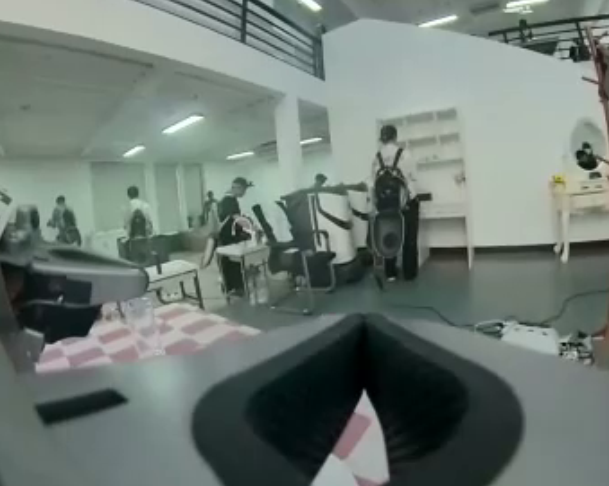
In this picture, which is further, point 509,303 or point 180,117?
point 180,117

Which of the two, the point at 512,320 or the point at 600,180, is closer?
the point at 512,320

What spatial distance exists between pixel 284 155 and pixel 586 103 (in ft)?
12.774

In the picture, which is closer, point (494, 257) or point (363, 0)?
point (494, 257)

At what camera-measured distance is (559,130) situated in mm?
2068

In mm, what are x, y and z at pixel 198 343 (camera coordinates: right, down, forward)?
(-243, 231, 625)

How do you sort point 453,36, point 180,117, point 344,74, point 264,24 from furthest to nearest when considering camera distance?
point 180,117
point 344,74
point 264,24
point 453,36

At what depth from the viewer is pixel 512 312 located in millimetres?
1637

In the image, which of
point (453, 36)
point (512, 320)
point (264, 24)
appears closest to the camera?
point (512, 320)

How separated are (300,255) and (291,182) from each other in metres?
1.416

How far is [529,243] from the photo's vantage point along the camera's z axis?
2599mm

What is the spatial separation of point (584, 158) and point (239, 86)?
424.0 cm

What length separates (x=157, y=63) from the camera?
2189 mm

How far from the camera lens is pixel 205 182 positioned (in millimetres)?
6990

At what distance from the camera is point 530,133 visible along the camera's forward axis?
7.477 feet

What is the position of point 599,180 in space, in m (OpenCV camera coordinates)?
(3.163, -0.513, 1.826)

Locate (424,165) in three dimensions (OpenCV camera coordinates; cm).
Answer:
(154.4, -97.1, 315.7)

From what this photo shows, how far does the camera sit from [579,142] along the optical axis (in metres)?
1.963

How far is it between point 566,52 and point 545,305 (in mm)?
4860

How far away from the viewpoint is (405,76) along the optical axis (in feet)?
9.848

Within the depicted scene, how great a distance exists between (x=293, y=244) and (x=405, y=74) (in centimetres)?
271.4

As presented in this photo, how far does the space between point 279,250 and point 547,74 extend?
365.2cm

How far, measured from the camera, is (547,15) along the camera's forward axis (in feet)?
12.421
